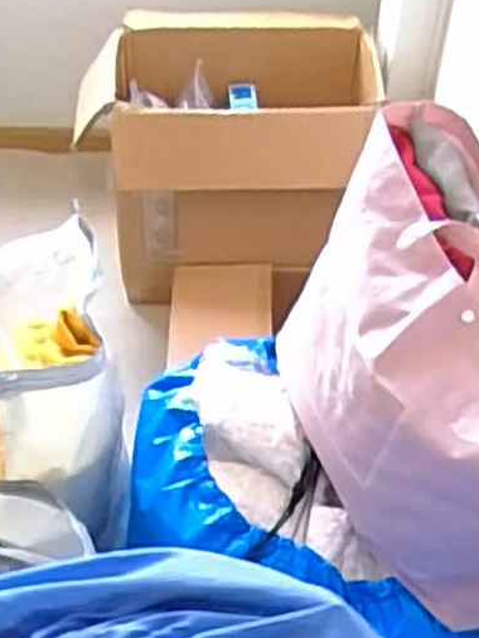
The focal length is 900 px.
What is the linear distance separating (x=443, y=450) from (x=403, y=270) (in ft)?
0.640

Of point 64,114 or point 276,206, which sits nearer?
point 276,206

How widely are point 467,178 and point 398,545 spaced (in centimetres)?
40.2

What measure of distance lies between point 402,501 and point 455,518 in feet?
0.212

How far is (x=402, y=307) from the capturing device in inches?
36.14

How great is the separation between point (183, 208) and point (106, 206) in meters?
0.771

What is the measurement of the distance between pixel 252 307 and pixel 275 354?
2.035 ft

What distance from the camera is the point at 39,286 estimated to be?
1318mm

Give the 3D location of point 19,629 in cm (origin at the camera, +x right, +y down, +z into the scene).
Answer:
(-10.6, 15.0, 41.9)

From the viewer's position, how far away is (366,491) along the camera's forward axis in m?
0.984

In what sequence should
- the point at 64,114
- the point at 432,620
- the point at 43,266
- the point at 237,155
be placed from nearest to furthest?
the point at 432,620 → the point at 43,266 → the point at 237,155 → the point at 64,114

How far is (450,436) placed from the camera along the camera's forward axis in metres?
0.850

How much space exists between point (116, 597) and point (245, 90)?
5.359ft

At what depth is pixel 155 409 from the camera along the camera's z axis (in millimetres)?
1142

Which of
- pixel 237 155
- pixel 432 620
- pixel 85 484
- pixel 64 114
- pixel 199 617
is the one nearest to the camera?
pixel 199 617

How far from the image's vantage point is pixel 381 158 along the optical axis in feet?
3.222

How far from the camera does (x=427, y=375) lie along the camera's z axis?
2.902 feet

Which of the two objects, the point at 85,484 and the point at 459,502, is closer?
the point at 459,502

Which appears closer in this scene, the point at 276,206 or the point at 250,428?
the point at 250,428

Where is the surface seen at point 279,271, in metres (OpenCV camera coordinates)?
(0.076, -0.090, 1.797)

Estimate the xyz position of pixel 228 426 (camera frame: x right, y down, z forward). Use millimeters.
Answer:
(-13, 127, 1054)

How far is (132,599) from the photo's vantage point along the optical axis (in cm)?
40.2

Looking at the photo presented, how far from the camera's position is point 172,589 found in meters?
0.401
